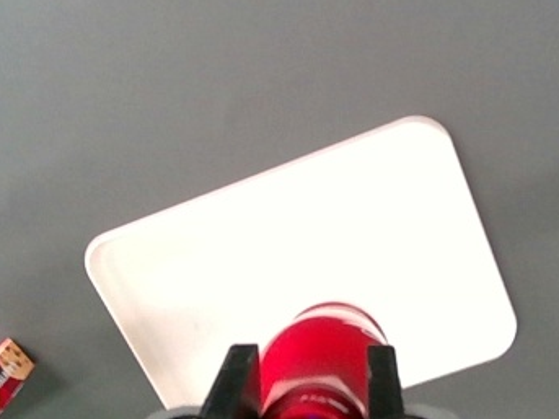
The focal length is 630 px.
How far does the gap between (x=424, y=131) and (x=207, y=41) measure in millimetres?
212

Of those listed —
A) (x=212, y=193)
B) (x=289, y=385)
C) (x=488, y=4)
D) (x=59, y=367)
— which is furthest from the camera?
(x=59, y=367)

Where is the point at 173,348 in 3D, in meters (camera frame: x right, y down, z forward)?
(-0.108, 0.143, 0.680)

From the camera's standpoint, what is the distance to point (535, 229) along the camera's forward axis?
0.591 meters

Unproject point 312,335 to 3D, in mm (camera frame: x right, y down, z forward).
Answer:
(9, 33, 170)

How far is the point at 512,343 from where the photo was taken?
640 millimetres

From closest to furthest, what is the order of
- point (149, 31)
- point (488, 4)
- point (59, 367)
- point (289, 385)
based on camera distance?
point (289, 385)
point (488, 4)
point (149, 31)
point (59, 367)

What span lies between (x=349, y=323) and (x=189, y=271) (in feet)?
1.576

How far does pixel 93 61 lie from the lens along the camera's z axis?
0.577m

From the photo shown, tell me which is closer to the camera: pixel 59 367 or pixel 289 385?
pixel 289 385

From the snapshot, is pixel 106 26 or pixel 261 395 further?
pixel 106 26

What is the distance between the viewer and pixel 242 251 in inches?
24.88

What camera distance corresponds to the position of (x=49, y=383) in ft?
2.343

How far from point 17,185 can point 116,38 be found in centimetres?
17.9

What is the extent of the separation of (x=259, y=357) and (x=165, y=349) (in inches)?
21.00

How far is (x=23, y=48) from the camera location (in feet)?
1.902

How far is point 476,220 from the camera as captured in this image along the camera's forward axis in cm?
59.3

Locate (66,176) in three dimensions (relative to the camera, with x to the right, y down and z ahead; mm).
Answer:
(-203, -32, 622)

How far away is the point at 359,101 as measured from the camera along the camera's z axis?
22.23 inches

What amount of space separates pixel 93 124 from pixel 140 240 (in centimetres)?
12.2

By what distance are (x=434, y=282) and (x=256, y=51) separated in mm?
284

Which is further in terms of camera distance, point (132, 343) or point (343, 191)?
point (132, 343)

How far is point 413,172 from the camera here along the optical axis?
0.582 metres
